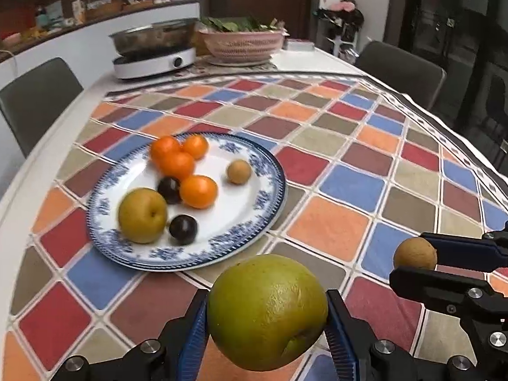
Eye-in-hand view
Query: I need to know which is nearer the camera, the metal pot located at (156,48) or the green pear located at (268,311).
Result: green pear
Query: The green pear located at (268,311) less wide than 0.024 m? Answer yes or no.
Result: no
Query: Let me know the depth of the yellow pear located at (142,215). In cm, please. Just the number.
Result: 20.4
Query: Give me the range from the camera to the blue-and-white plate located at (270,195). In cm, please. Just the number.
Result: 26.4
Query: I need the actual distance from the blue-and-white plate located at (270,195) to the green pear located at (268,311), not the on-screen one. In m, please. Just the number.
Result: 0.185
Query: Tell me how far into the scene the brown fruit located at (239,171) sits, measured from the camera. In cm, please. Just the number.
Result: 27.7
